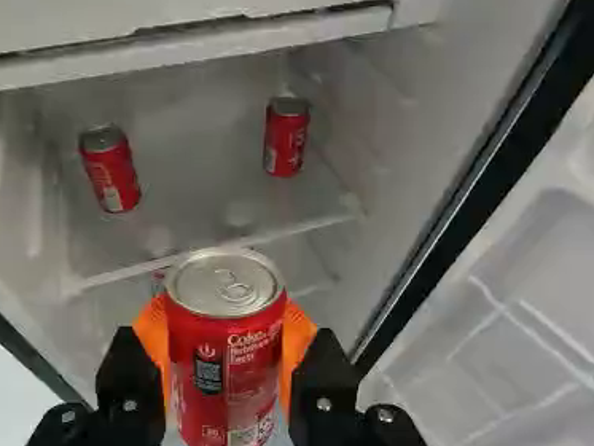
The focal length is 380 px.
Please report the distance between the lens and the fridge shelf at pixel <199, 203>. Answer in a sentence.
From where the picture was taken, the fridge shelf at pixel <199, 203> is about 53.3 centimeters away.
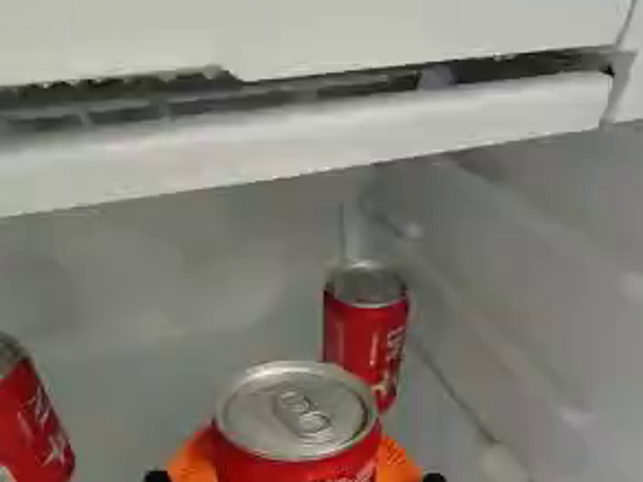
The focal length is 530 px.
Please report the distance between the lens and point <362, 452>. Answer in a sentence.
From where the picture was taken, point <362, 452> is about 14.6 centimeters away.
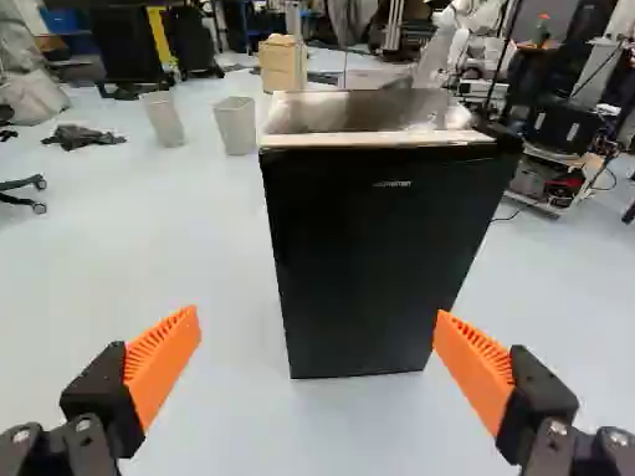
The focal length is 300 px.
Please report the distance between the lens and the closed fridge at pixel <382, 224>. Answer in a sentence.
From where the picture was taken, the closed fridge at pixel <382, 224> is about 59.7 centimeters away.
